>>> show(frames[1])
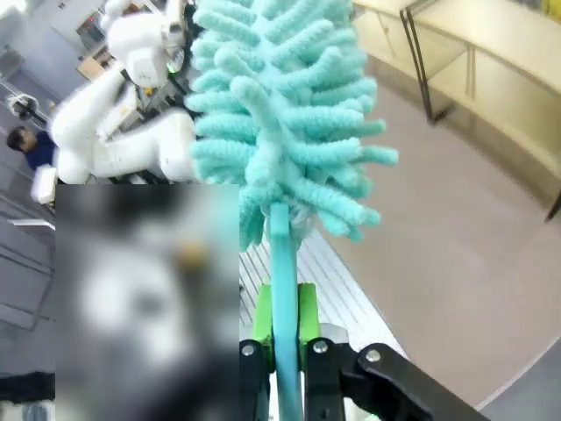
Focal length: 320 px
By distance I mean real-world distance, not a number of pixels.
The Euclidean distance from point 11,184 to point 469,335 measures 4.74 meters.
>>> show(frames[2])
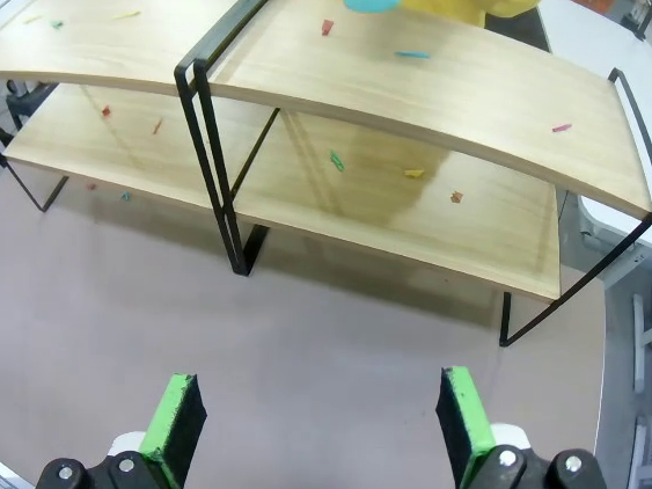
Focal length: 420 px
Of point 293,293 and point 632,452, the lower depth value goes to point 293,293.
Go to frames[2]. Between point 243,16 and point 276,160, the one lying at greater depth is point 276,160.
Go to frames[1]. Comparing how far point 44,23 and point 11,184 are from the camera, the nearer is point 11,184.
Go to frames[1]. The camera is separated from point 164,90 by 2.13 meters.
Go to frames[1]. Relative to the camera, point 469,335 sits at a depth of 0.52 meters.
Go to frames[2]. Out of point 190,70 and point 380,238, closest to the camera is point 190,70.
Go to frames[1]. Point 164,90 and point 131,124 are 0.42 meters apart.
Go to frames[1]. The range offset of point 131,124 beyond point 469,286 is 1.73 meters.
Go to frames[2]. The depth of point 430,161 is 0.52 meters.
